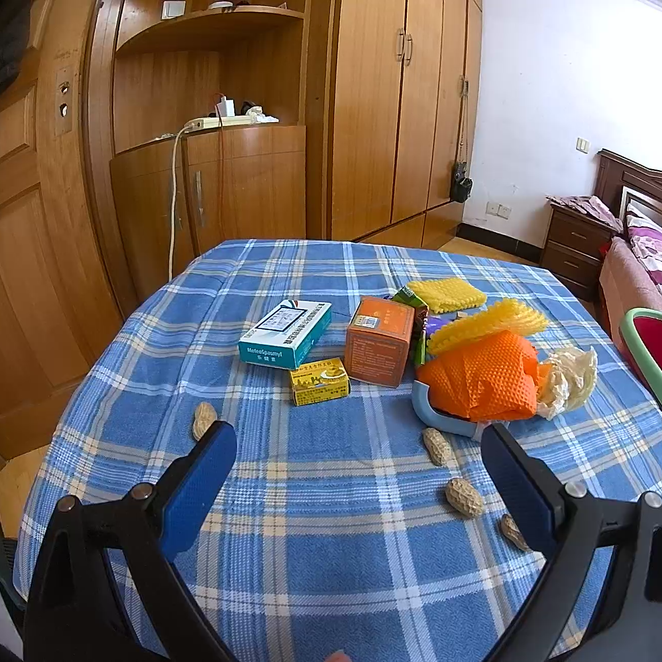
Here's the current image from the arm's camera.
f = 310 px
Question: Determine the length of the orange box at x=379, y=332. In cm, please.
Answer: approximately 6.4 cm

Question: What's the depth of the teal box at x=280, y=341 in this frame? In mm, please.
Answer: approximately 225 mm

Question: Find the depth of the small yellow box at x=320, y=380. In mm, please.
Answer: approximately 220 mm

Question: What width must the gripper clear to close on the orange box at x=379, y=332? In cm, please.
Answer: approximately 4.4 cm

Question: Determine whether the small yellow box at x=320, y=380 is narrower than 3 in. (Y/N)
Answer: Y

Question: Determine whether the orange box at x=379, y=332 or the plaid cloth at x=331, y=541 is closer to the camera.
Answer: the plaid cloth

